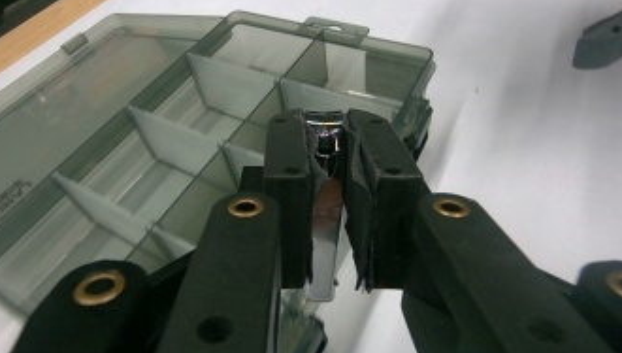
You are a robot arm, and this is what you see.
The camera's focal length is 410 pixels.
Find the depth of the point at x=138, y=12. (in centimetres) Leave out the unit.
35.5

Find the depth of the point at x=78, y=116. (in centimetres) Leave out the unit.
26.8

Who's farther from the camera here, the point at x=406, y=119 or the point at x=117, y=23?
point at x=117, y=23

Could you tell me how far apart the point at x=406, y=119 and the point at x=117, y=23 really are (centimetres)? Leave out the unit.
27.6

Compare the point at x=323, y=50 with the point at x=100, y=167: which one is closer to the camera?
point at x=100, y=167

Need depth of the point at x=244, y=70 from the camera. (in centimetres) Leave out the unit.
21.8

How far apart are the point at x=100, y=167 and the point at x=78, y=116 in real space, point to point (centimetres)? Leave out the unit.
8.7

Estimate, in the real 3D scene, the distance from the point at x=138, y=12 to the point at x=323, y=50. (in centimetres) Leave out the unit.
21.3

